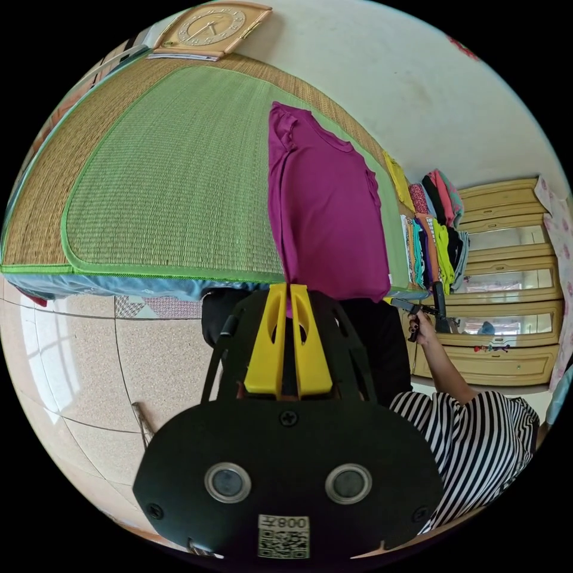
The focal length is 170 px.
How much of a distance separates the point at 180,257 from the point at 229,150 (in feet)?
0.842

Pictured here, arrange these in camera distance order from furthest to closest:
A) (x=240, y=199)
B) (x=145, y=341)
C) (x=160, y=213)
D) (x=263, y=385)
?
(x=145, y=341) → (x=240, y=199) → (x=160, y=213) → (x=263, y=385)

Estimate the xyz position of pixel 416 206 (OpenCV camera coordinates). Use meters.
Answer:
(1.024, -0.695, 1.008)

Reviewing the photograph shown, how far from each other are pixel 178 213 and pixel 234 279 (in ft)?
0.483

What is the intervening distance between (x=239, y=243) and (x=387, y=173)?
1.108 m

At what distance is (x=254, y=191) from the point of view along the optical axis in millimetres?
298

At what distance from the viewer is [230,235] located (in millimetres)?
267

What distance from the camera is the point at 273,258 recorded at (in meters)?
0.309

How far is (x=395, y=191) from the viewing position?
0.828m

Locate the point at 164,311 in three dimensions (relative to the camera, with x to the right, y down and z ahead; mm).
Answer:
(-572, 87, 642)

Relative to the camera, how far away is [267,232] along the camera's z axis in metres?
0.307

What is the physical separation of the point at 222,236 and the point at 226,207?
5.8 cm

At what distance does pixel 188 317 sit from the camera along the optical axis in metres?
0.710

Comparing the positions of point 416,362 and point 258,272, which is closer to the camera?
point 258,272

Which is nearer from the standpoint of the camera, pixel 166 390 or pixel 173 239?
pixel 173 239

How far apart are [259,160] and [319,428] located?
44.2 centimetres

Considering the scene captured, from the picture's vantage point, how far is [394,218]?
738 millimetres

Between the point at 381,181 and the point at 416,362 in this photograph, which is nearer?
the point at 381,181

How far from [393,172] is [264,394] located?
1402 millimetres

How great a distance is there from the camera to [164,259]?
20.7cm

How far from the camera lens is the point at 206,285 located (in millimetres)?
269

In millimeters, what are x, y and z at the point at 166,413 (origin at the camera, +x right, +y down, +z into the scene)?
(-639, 629, 593)

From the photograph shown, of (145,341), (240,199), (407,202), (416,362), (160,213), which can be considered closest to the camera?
(160,213)
